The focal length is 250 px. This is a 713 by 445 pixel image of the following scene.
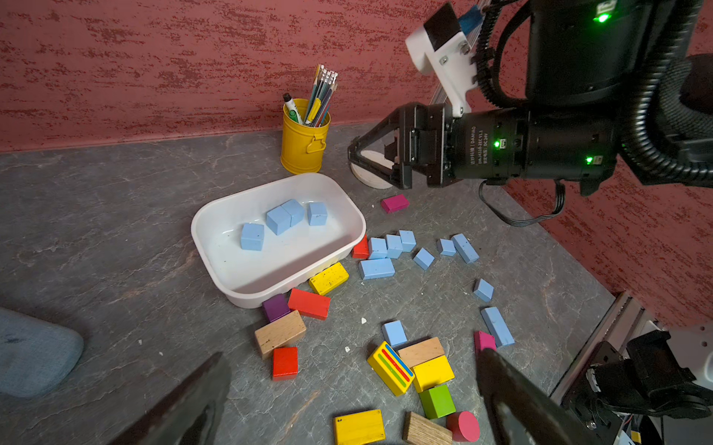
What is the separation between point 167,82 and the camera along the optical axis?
45.5cm

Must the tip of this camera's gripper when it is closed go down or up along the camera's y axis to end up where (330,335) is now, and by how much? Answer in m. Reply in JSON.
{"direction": "down", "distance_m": 0.108}

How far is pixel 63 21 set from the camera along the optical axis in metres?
0.35

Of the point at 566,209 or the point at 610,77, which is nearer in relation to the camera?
the point at 610,77

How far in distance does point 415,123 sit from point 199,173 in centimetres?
44.0

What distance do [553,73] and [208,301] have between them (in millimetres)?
427

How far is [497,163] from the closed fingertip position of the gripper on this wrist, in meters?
0.19

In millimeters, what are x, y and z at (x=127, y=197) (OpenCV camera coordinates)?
(-371, -36, 409)

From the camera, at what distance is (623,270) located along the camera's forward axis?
0.61 meters

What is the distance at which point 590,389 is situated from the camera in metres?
0.41

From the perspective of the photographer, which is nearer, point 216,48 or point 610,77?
point 610,77

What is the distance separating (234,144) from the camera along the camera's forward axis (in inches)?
21.65

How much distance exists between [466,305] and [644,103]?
0.38m

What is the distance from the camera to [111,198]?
1.311 ft

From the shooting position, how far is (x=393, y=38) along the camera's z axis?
24.73 inches

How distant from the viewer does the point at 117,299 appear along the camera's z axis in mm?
322

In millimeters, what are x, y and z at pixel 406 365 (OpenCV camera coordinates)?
(75, 195, 358)

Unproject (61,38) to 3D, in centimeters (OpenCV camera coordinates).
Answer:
(-41.7, -24.4, 35.7)

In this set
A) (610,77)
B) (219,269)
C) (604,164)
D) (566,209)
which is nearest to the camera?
(610,77)

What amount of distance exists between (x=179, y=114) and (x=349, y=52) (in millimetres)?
394

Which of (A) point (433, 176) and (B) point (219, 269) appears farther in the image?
(B) point (219, 269)

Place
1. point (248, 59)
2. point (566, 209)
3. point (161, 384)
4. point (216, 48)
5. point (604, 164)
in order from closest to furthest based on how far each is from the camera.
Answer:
1. point (604, 164)
2. point (161, 384)
3. point (216, 48)
4. point (248, 59)
5. point (566, 209)

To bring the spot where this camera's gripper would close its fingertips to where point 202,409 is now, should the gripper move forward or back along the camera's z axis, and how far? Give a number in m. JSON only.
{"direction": "back", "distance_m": 0.017}

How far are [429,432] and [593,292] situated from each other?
541 millimetres

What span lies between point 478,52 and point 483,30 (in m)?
0.01

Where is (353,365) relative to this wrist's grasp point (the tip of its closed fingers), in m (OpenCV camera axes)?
(0.000, 0.140, 0.257)

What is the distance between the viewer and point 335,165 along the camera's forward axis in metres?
0.60
